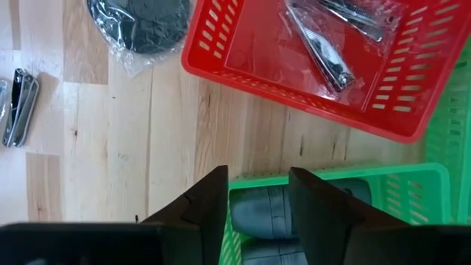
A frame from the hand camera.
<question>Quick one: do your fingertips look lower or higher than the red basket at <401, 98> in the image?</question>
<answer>lower</answer>
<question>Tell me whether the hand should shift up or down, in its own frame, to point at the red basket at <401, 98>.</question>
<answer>up</answer>
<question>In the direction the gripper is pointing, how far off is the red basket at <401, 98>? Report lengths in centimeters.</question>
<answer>about 6.2 centimeters</answer>
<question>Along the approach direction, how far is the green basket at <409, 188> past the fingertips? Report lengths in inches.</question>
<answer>about 1.8 inches</answer>
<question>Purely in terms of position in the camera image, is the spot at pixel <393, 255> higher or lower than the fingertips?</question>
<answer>lower</answer>
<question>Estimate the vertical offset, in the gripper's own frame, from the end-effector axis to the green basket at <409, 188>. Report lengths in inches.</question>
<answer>1.5 inches down</answer>
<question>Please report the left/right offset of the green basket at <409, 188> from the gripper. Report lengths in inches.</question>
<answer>4.4 inches to the right</answer>
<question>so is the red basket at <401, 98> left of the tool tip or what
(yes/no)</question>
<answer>no</answer>
